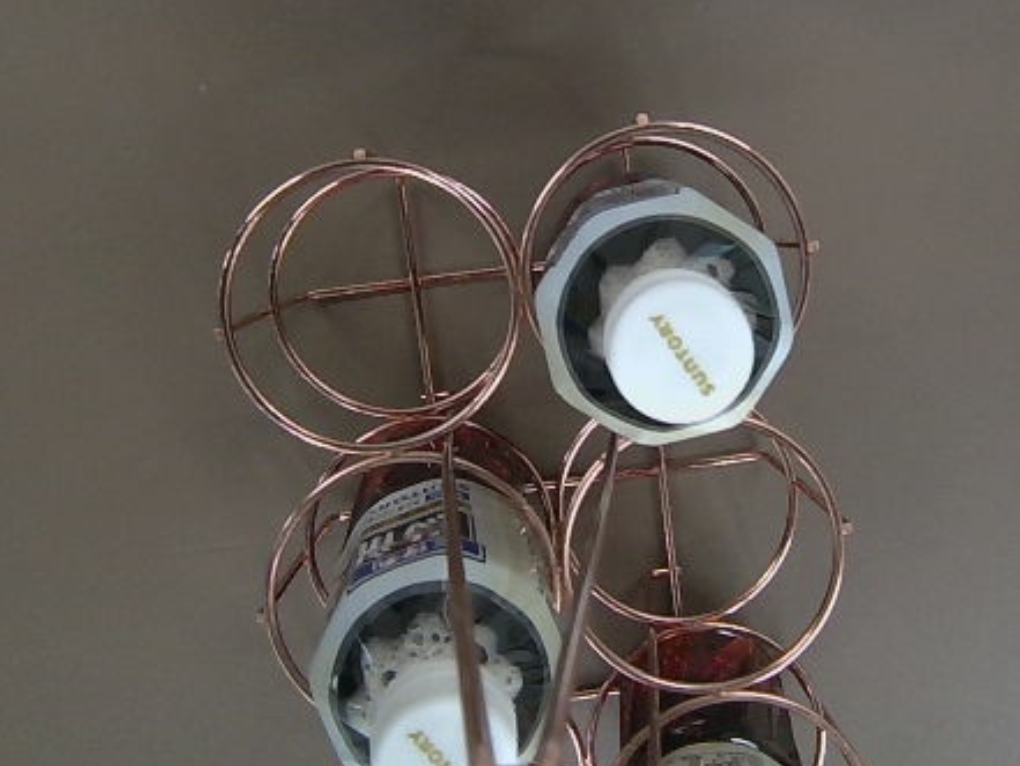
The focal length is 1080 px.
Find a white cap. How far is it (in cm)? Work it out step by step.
Pixel: (678, 334)
Opposite edges: (678, 269), (678, 424)
Size in pixels = 424 - 269 = 155 px
True size ~ 3.6 cm
Distance from the camera = focal length * true size / size in pixels = 1080 * 3.6 / 155 = 25.1 cm
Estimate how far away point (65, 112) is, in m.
0.42
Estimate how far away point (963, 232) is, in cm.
44.1
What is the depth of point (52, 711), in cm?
42.9
